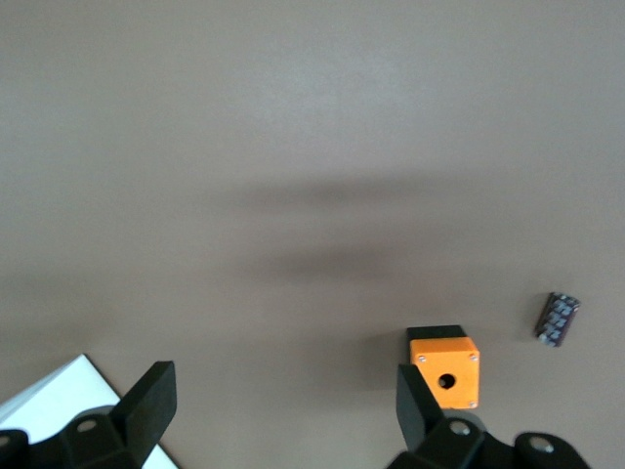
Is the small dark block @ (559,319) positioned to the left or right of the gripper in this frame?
right
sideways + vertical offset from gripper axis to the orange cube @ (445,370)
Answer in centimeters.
right: 16.7 centimeters, down: 13.0 centimeters
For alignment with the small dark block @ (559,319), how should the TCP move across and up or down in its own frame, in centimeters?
right: 31.1 centimeters, down: 7.5 centimeters
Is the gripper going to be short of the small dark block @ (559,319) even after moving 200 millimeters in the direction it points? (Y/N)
Y
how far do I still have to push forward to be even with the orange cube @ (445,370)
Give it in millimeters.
262 millimeters
